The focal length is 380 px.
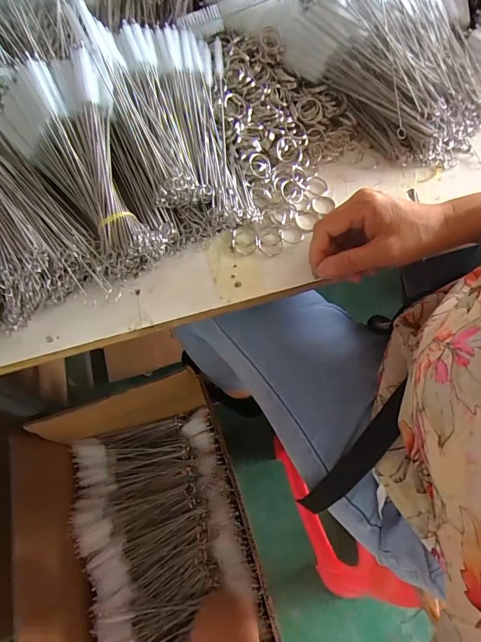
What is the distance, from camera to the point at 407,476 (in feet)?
1.05

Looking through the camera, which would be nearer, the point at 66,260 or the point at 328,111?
the point at 66,260

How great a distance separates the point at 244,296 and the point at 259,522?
758 mm

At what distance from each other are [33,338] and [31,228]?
9.6 centimetres

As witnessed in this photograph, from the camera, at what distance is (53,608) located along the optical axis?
0.52 meters

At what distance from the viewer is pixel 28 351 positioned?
325 mm

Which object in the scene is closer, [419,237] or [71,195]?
[419,237]

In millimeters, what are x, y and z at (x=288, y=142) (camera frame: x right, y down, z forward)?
(51, -189, 401)

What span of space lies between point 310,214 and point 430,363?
8.73 inches

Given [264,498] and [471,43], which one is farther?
[264,498]

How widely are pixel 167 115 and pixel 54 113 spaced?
0.10m

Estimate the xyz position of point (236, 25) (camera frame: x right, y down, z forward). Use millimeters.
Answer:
(-5, -336, 431)

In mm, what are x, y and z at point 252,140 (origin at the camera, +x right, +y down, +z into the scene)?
(13, -187, 393)

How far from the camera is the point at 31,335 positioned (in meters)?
0.33

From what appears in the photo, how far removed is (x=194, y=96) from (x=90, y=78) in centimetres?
10.1

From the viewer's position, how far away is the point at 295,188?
15.55 inches

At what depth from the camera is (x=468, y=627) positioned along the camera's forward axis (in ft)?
0.50

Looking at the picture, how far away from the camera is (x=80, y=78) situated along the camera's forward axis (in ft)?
1.12

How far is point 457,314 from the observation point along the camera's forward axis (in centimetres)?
21.9

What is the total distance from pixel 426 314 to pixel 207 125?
0.29m

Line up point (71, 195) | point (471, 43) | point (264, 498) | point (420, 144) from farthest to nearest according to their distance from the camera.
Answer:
point (264, 498) → point (471, 43) → point (420, 144) → point (71, 195)

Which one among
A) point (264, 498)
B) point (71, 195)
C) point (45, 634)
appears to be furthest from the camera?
point (264, 498)

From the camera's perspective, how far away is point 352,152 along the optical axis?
41.9cm
